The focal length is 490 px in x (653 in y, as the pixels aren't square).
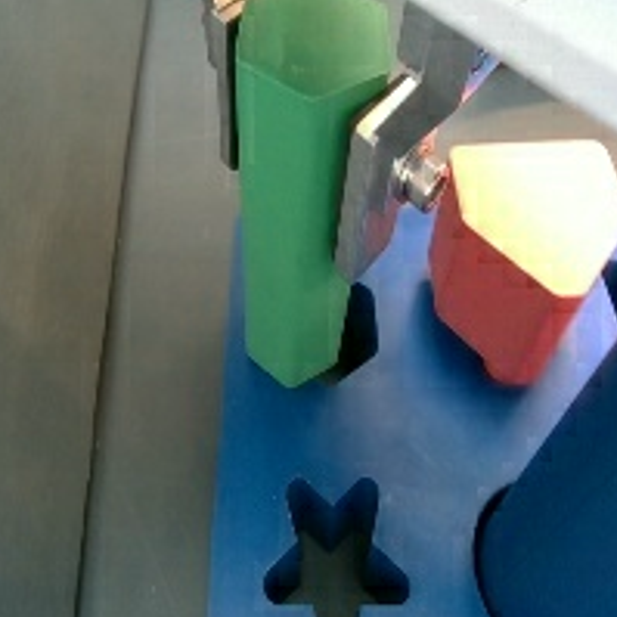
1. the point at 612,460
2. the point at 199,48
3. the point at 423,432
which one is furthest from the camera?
the point at 199,48

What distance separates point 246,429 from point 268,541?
32 mm

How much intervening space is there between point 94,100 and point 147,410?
16.4 centimetres

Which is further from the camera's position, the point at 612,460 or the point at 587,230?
the point at 587,230

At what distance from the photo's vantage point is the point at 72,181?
26.8 centimetres

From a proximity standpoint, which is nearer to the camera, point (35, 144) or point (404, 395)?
point (404, 395)

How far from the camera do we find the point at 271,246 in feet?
0.503

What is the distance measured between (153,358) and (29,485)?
0.252 ft

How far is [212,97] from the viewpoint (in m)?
0.345

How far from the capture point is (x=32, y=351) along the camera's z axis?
216mm

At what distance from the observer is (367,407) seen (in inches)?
7.37

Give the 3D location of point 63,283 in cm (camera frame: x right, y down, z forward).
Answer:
(-12.7, -1.0, 24.1)

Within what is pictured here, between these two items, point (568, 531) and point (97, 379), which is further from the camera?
point (97, 379)

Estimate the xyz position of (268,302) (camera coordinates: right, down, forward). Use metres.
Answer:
(-0.014, -0.002, 0.171)

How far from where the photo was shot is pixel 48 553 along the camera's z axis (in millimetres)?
193

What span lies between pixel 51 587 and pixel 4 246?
120 mm

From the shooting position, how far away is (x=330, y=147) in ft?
0.412

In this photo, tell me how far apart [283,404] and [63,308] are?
127mm

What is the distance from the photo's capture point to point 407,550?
165 millimetres

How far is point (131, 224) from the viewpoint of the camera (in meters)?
0.294

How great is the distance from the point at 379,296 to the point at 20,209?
182mm

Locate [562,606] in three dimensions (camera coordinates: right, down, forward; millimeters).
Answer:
(61, 54, 122)

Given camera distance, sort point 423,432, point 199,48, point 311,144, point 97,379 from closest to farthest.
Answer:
point 311,144, point 423,432, point 97,379, point 199,48
